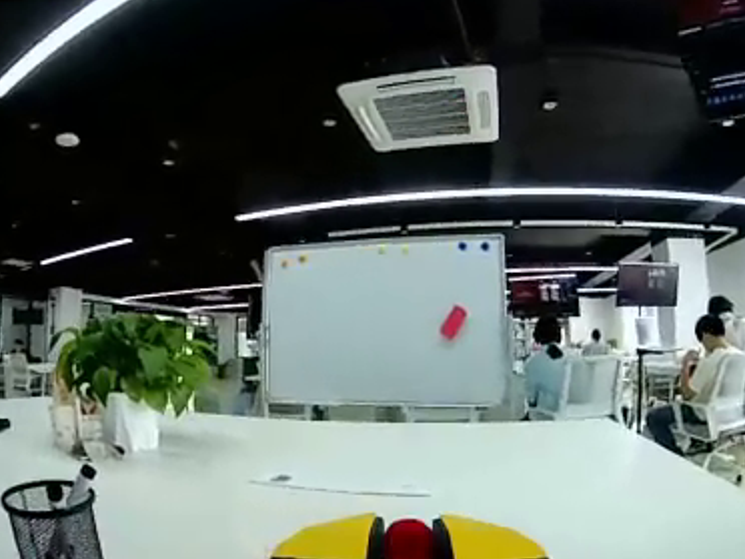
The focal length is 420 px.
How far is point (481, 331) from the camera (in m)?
1.419
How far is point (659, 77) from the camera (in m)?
2.163
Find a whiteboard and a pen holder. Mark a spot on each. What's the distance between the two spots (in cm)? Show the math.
Whiteboard: pixel (353, 309), depth: about 151.8 cm
Pen holder: pixel (61, 549), depth: about 20.6 cm
Offset in the image plane: about 25.0 cm
Depth offset = 151.8 - 20.6 = 131.2 cm
Total distance = sqrt(offset in the image plane^2 + depth offset^2) = sqrt(25.0^2 + 131.2^2) = 133.6 cm
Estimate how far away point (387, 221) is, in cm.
500.5
